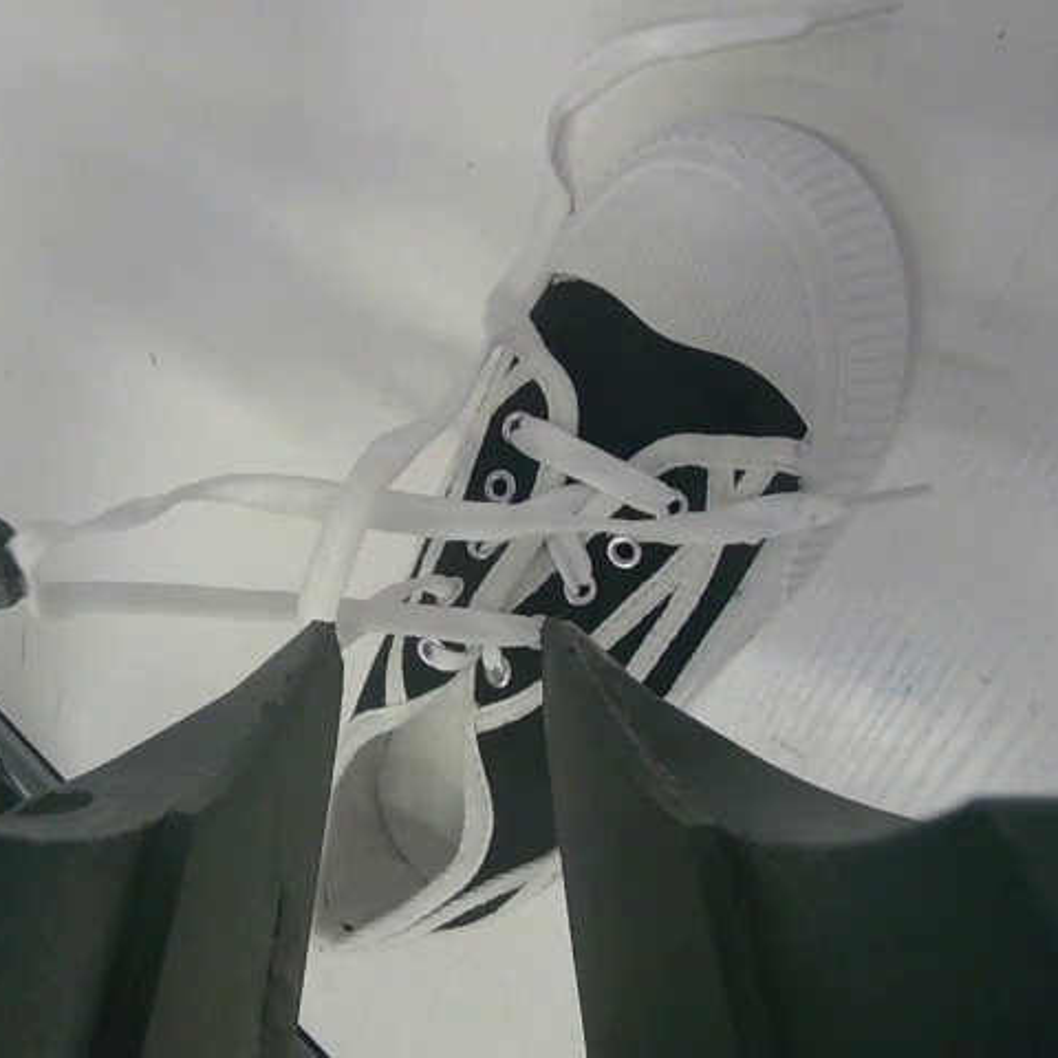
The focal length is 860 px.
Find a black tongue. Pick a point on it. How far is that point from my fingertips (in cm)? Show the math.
Where the fingertips would meet: pixel (439, 642), depth ≈ 14.9 cm
Black tongue: pixel (649, 386), depth ≈ 20.4 cm
Ahead = object depth - fingertip depth = 20.4 - 14.9 = 5.5 cm
Right of the fingertips ≈ 4.9 cm
Down from the fingertips ≈ -5.4 cm
Straight-line distance = √(ahead² + right² + down²) = √(5.5² + 4.9² + (-5.4)²) = 9.1 cm
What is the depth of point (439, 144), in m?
0.273
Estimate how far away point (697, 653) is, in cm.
21.3
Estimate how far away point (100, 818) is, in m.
0.067
